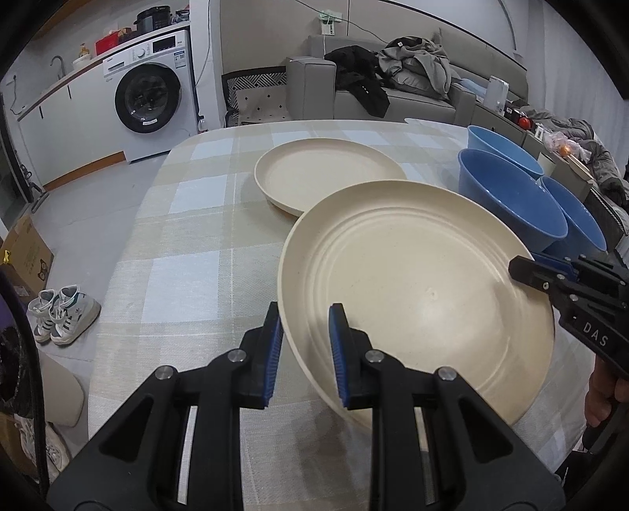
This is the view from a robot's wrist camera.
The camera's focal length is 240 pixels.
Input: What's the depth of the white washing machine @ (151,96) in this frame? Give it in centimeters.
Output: Around 115.8 cm.
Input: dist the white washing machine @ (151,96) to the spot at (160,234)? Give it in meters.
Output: I get 1.630 m.
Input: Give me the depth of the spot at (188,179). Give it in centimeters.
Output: Maybe 35.0 cm.
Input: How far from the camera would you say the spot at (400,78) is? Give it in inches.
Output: 59.1 in from the camera.
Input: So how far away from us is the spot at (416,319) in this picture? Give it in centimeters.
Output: Maybe 14.6 cm.
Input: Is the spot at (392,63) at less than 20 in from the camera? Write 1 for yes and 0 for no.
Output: 0
